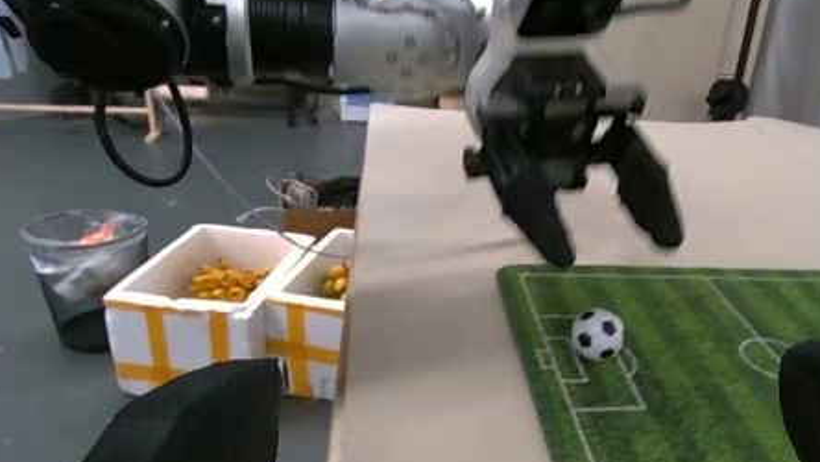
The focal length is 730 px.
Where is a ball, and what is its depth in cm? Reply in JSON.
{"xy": [597, 331], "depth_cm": 31.4}
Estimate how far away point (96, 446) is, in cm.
7.2
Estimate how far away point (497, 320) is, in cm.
34.5
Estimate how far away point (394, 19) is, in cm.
35.8
